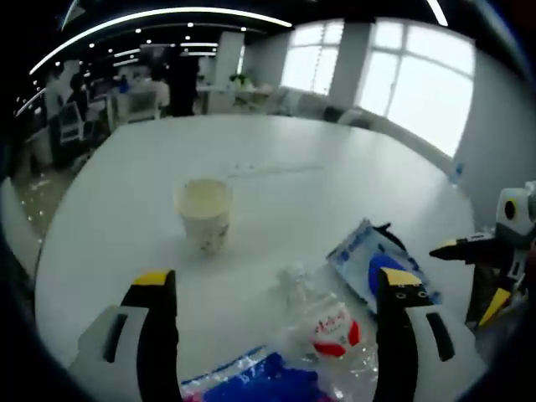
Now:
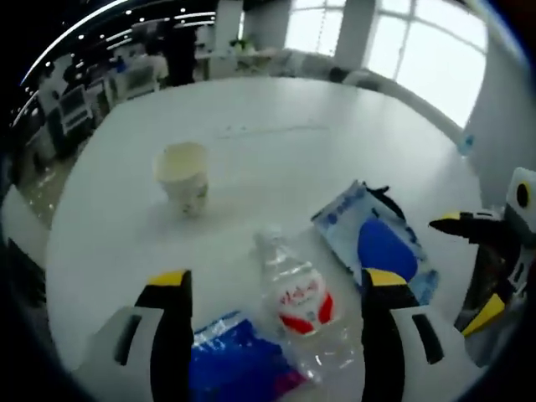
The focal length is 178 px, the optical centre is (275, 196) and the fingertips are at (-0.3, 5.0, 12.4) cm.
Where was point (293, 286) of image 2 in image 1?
[326, 316]
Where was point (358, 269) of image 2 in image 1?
[370, 298]
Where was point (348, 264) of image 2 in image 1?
[362, 295]
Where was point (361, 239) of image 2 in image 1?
[371, 273]
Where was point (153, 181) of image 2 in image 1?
[171, 214]
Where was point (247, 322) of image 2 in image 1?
[276, 354]
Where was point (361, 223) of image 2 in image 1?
[369, 258]
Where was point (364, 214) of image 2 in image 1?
[372, 250]
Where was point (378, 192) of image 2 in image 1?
[382, 228]
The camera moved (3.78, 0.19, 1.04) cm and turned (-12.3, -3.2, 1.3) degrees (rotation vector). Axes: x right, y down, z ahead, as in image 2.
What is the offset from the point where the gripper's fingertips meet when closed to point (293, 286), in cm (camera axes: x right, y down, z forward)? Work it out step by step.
In image 1: (326, 316)
Lens distortion: too large to triangulate
Estimated depth ≈ 13.1 cm
Right of the camera ≈ 1.5 cm
Down from the camera ≈ 7.4 cm
Offset = (right, down, depth) − fingertips = (1.5, 7.4, 13.1) − (-0.3, 5.0, 12.4) = (1.8, 2.4, 0.7) cm
Between the fingers? no
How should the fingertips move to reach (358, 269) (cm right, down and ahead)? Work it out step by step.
In image 1: (370, 298)
Lens distortion: too large to triangulate
Estimated depth ≈ 18.4 cm
Right of the camera ≈ 9.9 cm
Down from the camera ≈ 8.7 cm
Offset = (right, down, depth) − fingertips = (9.9, 8.7, 18.4) − (-0.3, 5.0, 12.4) = (10.2, 3.7, 6.0) cm
Between the fingers? no
